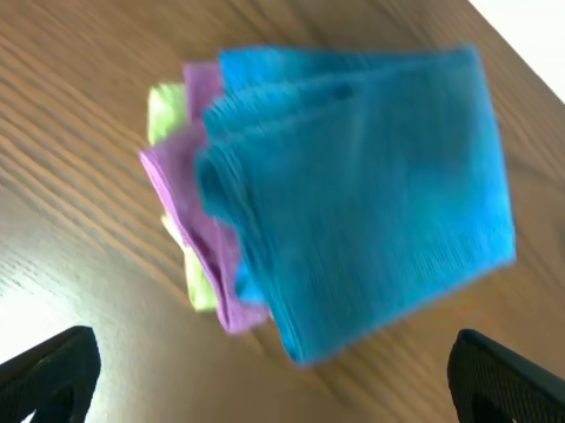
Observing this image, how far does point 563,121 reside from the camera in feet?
1.250

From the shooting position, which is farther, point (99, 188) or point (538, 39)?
point (538, 39)

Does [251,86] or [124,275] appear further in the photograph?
[124,275]

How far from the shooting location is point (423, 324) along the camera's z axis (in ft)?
1.105

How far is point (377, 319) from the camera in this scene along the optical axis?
18.9 centimetres

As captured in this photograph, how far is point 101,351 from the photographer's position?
260 mm

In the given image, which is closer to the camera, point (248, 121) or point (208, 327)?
point (248, 121)

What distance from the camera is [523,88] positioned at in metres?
0.365

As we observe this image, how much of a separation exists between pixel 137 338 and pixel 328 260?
0.169 metres

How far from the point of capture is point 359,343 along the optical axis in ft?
1.046

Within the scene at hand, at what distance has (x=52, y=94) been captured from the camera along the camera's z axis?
0.246m

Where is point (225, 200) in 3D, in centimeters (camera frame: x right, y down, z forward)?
(-2.3, -0.4, 15.1)

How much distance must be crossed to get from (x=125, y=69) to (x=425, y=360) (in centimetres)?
33.7

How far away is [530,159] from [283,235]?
317 mm

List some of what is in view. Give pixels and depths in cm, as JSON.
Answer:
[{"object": "purple cloth", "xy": [179, 193], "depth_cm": 18.2}]

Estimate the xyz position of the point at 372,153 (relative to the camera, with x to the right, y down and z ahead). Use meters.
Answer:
(0.041, -0.026, 0.176)

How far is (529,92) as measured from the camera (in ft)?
1.204

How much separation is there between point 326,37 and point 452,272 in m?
0.208
